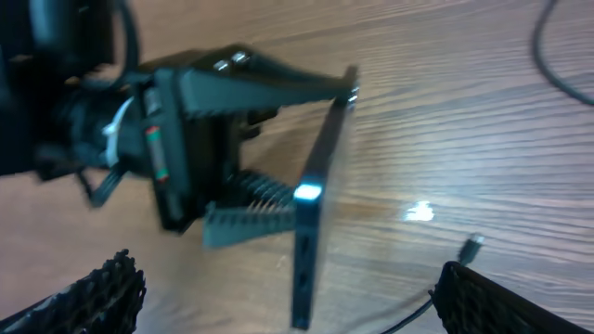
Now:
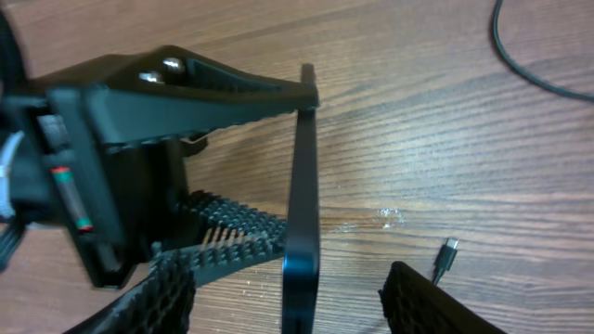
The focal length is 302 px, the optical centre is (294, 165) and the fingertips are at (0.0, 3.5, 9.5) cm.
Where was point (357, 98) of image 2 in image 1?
[398, 100]
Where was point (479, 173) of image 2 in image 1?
[509, 176]
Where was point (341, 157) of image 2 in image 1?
[378, 152]
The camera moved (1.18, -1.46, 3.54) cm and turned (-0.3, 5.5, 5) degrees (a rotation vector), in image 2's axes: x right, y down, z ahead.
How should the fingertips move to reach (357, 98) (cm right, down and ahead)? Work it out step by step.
Match in image 1: (398, 100)
Lens distortion: small
Corrected for the turn = (398, 100) rotated by (0.3, -5.5, -5) degrees = (361, 93)
Shift in y = 93 - 98 = -5 px, too small to triangulate
Depth by eye ≈ 31.2 cm
Right of the camera = (x - centre x) · depth / focal length = (357 - 294) · 31.2 / 302 = 6.5 cm
Down from the camera = (y - centre y) · depth / focal length = (98 - 165) · 31.2 / 302 = -6.9 cm
Offset = (right, down, depth) - fingertips = (6.5, -6.9, 31.2) - (0.0, 3.5, 9.5) = (6.5, -10.4, 21.7) cm
Between the fingers? no
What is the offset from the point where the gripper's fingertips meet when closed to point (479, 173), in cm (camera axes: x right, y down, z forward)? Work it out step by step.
Match in image 1: (509, 176)
Lens distortion: small
Corrected for the turn = (509, 176) rotated by (0.3, -5.5, -5) degrees = (468, 157)
Shift in y = 157 - 173 = -16 px
Pixels from centre = 157 - 165 = -8 px
Depth = (focal length · move down - pixels from centre · move ahead) / shift = (302 · (-1.46) - (-8) · 3.54) / (-16) = (-440.92 - (-28.32)) / (-16) = -412.6 / (-16) = 25.8 cm
Right of the camera ≈ 16.0 cm
Down from the camera ≈ 0.7 cm
Offset = (right, down, depth) - fingertips = (16.0, 0.7, 25.8) - (0.0, 3.5, 9.5) = (16.0, -2.8, 16.3) cm
Between the fingers? no
